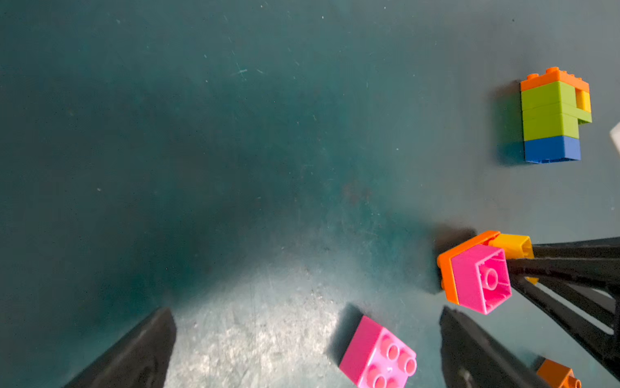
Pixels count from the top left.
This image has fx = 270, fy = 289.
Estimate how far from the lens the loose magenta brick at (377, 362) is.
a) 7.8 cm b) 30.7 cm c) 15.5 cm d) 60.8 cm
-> c
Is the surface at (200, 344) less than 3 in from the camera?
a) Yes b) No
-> b
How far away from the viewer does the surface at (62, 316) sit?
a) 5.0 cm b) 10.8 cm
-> b
